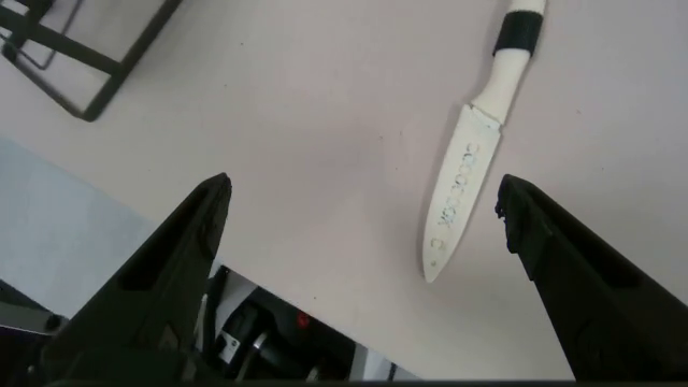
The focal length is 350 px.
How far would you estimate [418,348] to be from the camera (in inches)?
8.29

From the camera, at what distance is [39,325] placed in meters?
0.310

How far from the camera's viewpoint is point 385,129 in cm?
22.4

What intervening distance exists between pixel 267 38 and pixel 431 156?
144 mm

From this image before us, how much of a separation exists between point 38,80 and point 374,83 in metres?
0.291

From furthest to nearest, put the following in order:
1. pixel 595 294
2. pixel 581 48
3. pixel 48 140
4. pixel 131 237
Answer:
pixel 131 237, pixel 48 140, pixel 581 48, pixel 595 294

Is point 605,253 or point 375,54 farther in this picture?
point 375,54

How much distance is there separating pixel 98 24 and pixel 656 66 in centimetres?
39.3

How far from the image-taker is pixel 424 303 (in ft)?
0.694

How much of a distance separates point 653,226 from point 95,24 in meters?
0.417

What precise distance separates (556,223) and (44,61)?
391 mm

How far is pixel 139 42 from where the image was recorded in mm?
270

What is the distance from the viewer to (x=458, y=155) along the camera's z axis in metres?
0.208

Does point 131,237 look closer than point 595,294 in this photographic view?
No

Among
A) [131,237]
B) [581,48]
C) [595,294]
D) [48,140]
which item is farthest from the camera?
[131,237]

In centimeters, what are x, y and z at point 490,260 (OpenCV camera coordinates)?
(8.8, 3.9, 20.5)

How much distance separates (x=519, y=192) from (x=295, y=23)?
201mm

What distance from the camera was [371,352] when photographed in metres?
0.217

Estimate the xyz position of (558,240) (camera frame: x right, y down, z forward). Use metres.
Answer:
(0.055, 0.012, 0.088)

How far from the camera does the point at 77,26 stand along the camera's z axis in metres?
0.289

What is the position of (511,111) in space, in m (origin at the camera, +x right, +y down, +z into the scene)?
(0.102, -0.050, 0.208)

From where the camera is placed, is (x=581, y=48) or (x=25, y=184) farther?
(x=25, y=184)

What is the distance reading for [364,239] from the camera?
0.729 feet
